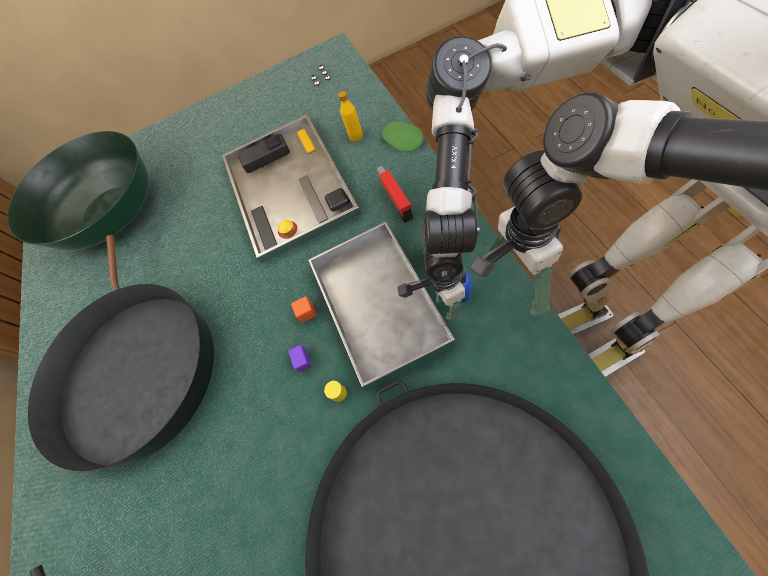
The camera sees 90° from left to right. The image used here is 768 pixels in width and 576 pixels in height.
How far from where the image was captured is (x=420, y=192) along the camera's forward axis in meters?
1.241

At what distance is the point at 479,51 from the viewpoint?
63.6cm

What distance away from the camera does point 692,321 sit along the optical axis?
161.0 centimetres

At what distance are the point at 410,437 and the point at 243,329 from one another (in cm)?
58.2

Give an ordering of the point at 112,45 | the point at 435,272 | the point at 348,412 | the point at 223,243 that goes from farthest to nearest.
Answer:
1. the point at 112,45
2. the point at 223,243
3. the point at 348,412
4. the point at 435,272

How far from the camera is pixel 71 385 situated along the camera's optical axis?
1171 millimetres

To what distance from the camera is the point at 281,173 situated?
4.552ft

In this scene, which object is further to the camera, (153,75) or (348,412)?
(153,75)

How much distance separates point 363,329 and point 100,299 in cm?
83.6

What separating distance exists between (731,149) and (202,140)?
5.539 ft

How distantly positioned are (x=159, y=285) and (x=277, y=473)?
661 millimetres

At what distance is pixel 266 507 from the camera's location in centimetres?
92.2

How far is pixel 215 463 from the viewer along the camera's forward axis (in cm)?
99.1

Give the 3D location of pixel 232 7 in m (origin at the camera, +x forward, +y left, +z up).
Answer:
(2.150, 0.849, 1.571)

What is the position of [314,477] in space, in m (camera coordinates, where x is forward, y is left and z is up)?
(0.931, 0.169, -0.460)

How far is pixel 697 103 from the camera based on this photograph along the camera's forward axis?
0.637 metres

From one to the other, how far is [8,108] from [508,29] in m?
2.727

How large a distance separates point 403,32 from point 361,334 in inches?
98.42

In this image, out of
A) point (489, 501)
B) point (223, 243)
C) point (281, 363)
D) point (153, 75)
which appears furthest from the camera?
point (153, 75)

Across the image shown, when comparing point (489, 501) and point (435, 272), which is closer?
point (435, 272)

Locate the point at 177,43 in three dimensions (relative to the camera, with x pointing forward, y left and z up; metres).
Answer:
(2.177, 1.171, 1.387)

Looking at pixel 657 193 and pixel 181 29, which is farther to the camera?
pixel 181 29

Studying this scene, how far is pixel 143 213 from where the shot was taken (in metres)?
1.446
